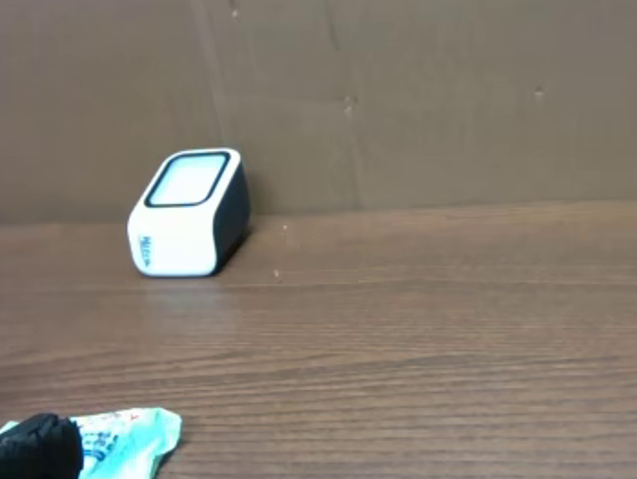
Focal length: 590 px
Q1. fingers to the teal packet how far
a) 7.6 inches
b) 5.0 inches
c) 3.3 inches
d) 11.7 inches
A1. d) 11.7 inches

